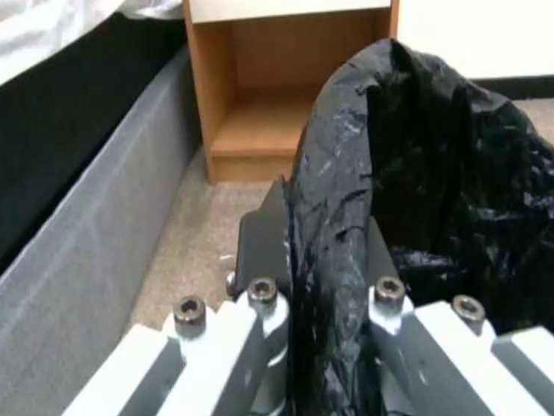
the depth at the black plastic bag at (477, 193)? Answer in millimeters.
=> 205 millimeters
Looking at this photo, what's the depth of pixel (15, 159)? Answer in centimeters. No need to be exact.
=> 41 centimeters
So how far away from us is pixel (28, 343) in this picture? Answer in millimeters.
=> 392 millimeters
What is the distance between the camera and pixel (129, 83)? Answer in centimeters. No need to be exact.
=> 67 centimeters
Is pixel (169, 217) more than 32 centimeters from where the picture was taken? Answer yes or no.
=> yes
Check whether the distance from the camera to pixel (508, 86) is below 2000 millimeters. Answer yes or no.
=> yes
